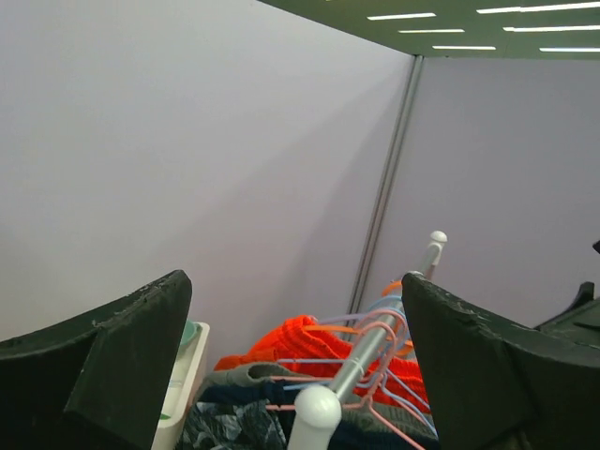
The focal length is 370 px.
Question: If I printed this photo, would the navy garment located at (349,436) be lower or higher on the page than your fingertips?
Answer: Lower

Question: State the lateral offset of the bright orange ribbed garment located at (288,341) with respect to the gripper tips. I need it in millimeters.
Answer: 17 mm left

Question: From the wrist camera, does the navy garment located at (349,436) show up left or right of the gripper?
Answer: Right

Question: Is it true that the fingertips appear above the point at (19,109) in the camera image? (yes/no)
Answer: No

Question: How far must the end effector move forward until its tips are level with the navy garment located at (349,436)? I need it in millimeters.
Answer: Approx. 19 mm

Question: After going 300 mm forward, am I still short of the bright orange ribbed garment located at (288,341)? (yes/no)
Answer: No

